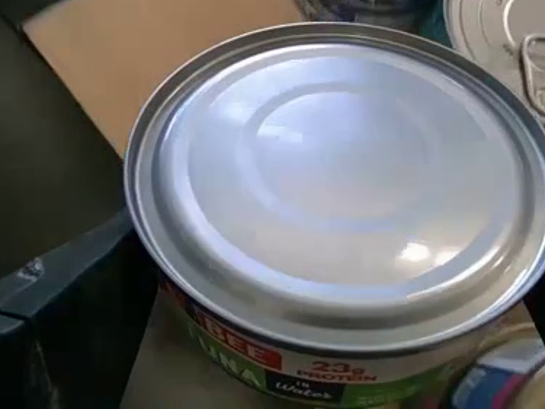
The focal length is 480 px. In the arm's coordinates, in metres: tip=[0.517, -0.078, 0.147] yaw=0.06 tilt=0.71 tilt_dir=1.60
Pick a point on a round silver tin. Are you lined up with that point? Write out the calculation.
Round silver tin: at (343, 182)
Spot straight below the gripper: (345, 227)
Error right in the picture: about -0.003 m
Error up in the picture: about 0.005 m
Picture right, in the arm's axes = (cos(yaw), sin(yaw)) = (cos(0.06), sin(0.06)) = (0.998, 0.060)
Picture up, in the arm's axes = (-sin(yaw), cos(yaw)) = (-0.060, 0.998)
Move = error right * picture right + error up * picture up = -0.003 * (0.998, 0.060) + 0.005 * (-0.060, 0.998) = (-0.003, 0.005) m
Goal = tip + move = (0.517, -0.078) + (-0.003, 0.005) = (0.514, -0.073) m
Distance to move = sqrt((-0.003)^2 + 0.005^2) = 0.006 m
Lined up (within 0.02 m)? 0.006 < 0.02, so yes
